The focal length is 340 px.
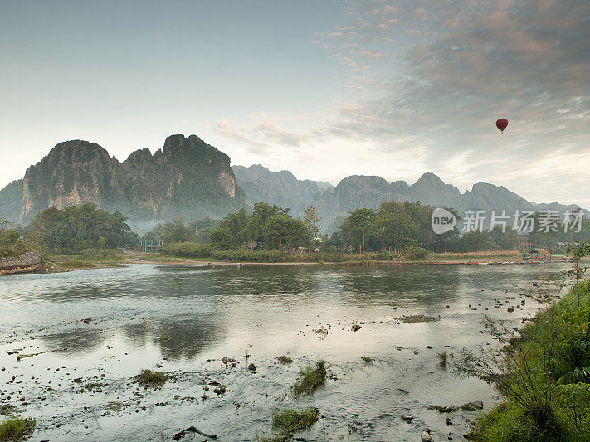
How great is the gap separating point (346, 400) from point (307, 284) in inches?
1421

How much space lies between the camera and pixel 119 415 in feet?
35.0

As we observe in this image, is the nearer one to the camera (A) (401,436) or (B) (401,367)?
(A) (401,436)

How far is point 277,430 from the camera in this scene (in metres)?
9.77

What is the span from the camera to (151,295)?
3863cm

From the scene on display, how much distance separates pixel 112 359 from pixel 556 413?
55.5 ft

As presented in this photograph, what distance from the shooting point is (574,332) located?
1004cm

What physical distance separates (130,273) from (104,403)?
64.9 m

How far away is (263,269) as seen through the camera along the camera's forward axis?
7771 cm

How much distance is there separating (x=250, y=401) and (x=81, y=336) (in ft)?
48.3

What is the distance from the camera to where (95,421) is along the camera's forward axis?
405 inches

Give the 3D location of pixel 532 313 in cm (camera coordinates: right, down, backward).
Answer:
(1724, 676, -2543)

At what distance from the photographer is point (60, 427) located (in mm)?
9904

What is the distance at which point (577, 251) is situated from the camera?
40.4 ft

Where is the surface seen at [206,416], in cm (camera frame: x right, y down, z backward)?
(-280, 617, -1062)

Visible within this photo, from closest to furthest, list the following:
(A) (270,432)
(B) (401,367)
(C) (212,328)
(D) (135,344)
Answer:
(A) (270,432) < (B) (401,367) < (D) (135,344) < (C) (212,328)

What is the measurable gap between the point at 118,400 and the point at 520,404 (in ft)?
40.0

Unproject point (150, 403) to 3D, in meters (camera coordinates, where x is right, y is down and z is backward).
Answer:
(-4.95, 6.27, -11.50)

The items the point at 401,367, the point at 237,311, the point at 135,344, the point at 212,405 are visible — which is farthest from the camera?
the point at 237,311

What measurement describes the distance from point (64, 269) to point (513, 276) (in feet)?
293

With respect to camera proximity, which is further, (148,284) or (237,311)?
(148,284)

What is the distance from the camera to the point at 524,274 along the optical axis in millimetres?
57901
